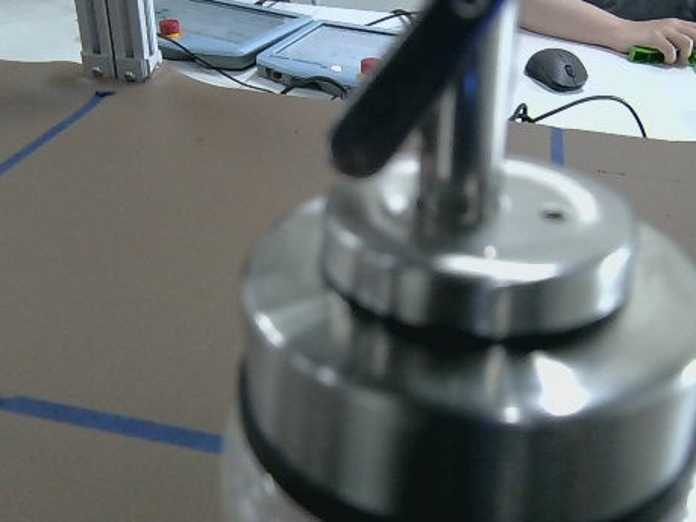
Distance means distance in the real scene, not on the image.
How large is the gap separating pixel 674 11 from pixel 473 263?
1.342m

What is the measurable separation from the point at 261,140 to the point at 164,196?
0.111 m

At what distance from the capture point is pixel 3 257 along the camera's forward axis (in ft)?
1.391

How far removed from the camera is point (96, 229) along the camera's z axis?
1.485 ft

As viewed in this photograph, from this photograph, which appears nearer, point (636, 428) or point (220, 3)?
point (636, 428)

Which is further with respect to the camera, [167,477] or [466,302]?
[167,477]

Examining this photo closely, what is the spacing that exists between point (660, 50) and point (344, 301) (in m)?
1.072

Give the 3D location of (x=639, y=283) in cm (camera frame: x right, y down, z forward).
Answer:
(7.1, 0.5, 17.1)

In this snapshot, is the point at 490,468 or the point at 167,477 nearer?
the point at 490,468

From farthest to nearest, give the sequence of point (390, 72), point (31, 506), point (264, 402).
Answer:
point (31, 506) → point (264, 402) → point (390, 72)

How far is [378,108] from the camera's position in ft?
0.430

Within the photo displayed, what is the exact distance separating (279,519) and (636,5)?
1307 mm

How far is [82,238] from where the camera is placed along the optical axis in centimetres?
44.2

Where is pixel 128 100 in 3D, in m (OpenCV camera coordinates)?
(-0.196, -0.143, 0.624)

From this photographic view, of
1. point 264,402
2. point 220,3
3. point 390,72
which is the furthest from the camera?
point 220,3

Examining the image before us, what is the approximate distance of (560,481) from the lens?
0.458ft

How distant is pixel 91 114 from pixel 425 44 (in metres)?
0.533

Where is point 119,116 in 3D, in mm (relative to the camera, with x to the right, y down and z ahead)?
(-195, -124, 597)

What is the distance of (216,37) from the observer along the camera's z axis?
3.308ft

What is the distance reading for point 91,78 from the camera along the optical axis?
2.142 ft

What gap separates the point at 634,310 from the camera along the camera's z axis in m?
0.162

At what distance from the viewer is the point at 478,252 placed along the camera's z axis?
0.471ft

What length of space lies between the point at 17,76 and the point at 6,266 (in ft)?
1.060
